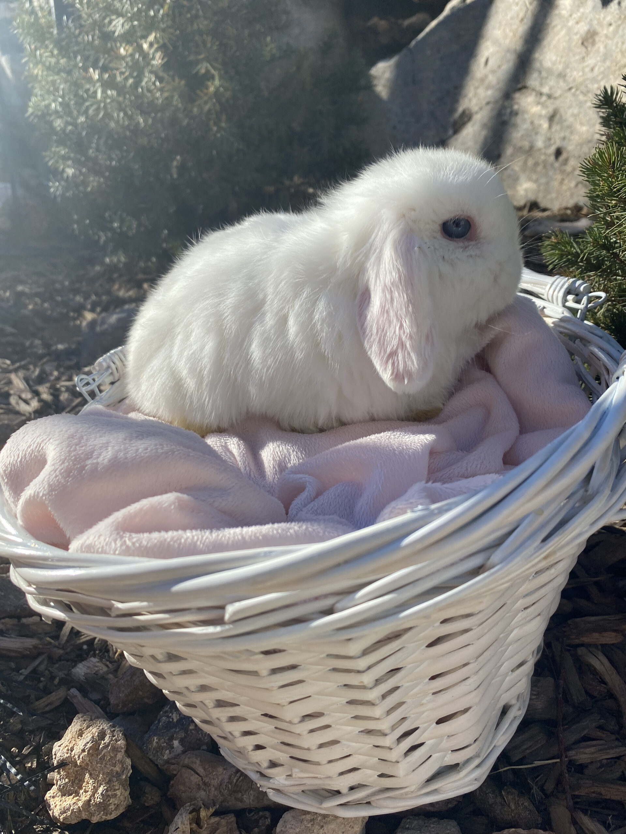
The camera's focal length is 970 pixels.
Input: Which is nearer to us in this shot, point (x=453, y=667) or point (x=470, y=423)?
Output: Point (x=453, y=667)
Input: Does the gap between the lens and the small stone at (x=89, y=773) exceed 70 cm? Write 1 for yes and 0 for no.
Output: 0
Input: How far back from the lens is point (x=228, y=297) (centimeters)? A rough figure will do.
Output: 48 cm
